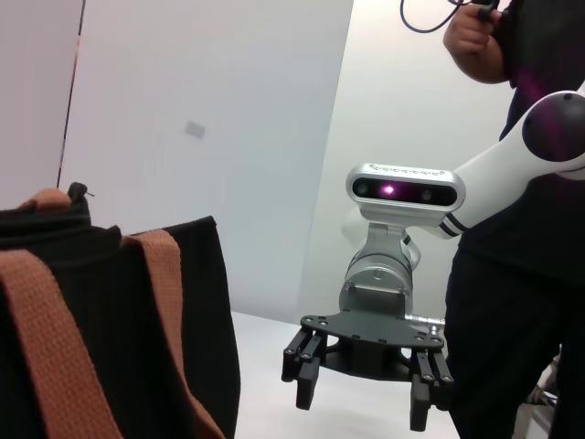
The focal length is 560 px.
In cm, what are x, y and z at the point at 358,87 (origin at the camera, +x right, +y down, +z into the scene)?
(19.1, -35.7, 147.7)

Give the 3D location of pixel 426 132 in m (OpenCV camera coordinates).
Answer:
(0.368, -0.236, 1.469)

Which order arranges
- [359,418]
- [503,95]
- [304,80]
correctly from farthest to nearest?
[503,95] → [304,80] → [359,418]

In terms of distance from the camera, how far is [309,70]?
79.4 cm

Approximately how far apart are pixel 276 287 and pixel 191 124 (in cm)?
27.5

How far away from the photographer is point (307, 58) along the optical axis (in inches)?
31.16

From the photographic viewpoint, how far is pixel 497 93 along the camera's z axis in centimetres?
143.5

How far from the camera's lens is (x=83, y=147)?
0.849 m

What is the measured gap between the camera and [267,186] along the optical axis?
82.7 cm

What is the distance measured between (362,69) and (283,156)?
748 mm

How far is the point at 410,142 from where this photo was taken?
1479 mm

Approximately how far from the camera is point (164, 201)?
0.846 meters

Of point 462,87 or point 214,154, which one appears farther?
point 462,87

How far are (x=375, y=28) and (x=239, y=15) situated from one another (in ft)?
2.466

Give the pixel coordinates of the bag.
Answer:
(101,303)

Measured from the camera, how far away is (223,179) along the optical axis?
2.728 feet

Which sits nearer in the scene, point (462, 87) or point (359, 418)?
point (359, 418)

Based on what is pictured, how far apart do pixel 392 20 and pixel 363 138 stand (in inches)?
12.06
